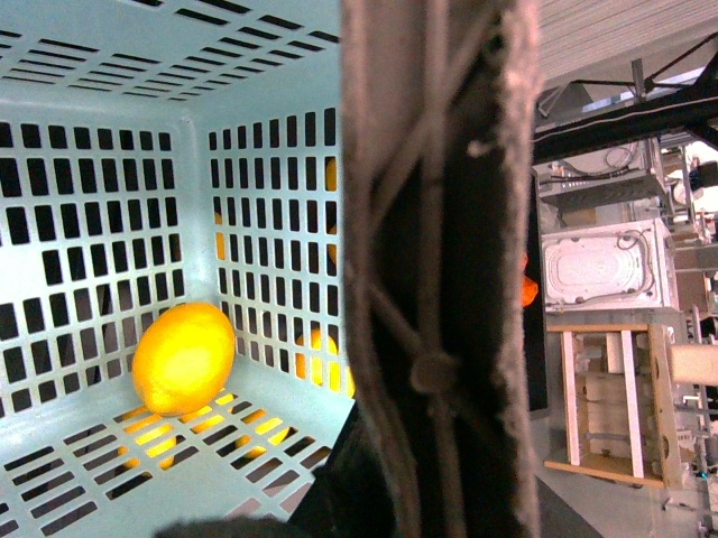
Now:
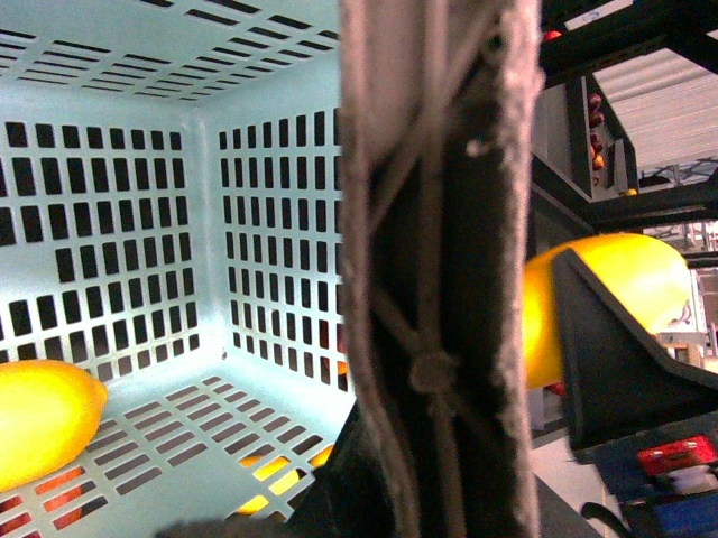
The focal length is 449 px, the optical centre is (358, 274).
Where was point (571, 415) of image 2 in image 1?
moved
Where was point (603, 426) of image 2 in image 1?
moved
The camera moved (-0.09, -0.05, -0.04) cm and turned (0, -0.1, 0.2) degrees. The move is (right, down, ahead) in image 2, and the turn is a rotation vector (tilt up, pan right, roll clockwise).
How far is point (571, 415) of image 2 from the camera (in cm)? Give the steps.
Match in image 1: it moved, so can't triangulate
Depth by eye: about 16.1 cm
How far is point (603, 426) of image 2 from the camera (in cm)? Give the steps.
Match in image 1: it moved, so can't triangulate
Depth by eye: about 15.8 cm
